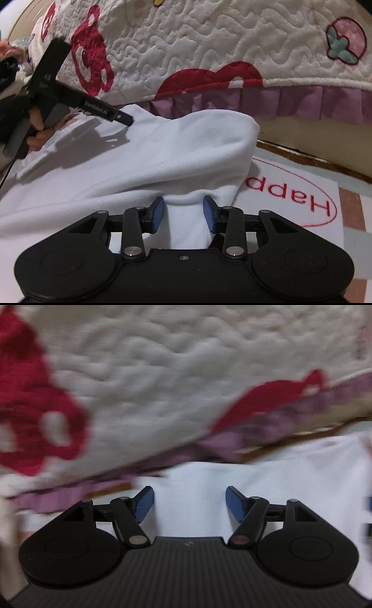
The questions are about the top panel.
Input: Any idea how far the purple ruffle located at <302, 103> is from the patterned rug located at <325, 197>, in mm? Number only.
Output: 124
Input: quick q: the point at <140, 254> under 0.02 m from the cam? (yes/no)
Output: no
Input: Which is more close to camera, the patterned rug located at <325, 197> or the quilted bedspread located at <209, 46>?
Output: patterned rug
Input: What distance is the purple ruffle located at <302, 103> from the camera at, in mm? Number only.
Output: 179
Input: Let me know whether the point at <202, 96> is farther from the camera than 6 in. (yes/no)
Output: yes
